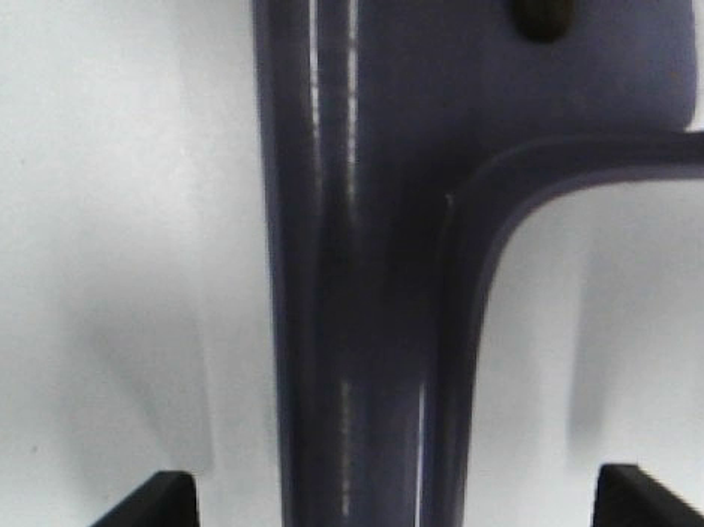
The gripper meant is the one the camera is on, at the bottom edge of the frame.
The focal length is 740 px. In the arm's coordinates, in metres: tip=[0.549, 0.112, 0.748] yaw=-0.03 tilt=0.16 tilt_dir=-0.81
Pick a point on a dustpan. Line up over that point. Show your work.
Dustpan: at (364, 376)
Where the gripper would land: (379, 449)
Gap right in the image ≈ -0.002 m
Gap up in the image ≈ 0.015 m
Image right, in the arm's axes = (cos(yaw), sin(yaw)) = (cos(-0.03), sin(-0.03)) = (1.000, -0.030)
Image up, in the arm's axes = (-sin(yaw), cos(yaw)) = (0.030, 1.000)
Move = gap right * image right + gap up * image up = -0.002 * (1.000, -0.030) + 0.015 * (0.030, 1.000) = (-0.002, 0.015) m
Target = tip + move = (0.549, 0.112) + (-0.002, 0.015) = (0.547, 0.127) m
Length of the move = sqrt((-0.002)^2 + 0.015^2) = 0.015 m
Already lined up (within 0.02 m)? 0.015 < 0.02, so yes
